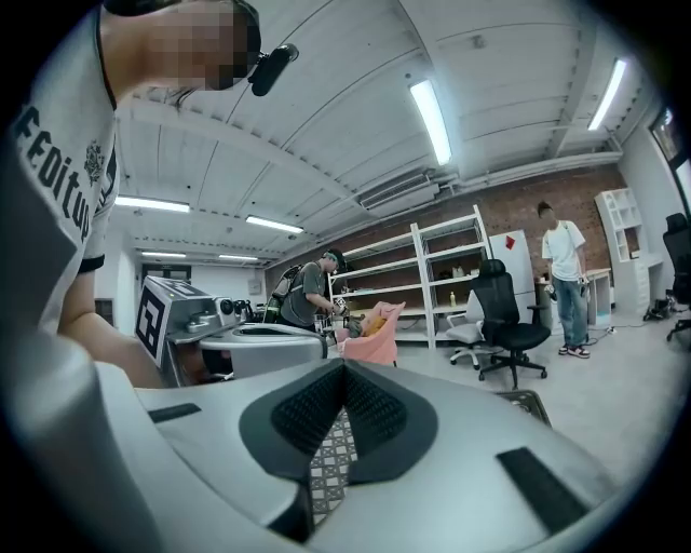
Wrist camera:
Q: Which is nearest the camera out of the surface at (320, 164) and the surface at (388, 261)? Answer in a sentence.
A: The nearer one is the surface at (320, 164).
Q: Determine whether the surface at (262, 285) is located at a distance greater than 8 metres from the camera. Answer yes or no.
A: no
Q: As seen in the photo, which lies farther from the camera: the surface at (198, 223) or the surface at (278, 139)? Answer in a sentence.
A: The surface at (198, 223) is farther.
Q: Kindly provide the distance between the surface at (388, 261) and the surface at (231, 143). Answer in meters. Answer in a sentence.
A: I'd say 2.80 metres.
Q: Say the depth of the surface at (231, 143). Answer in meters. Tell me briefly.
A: Somewhere near 1.08 metres.
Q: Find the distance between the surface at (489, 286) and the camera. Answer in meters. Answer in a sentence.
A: The surface at (489, 286) sits about 1.28 metres away.
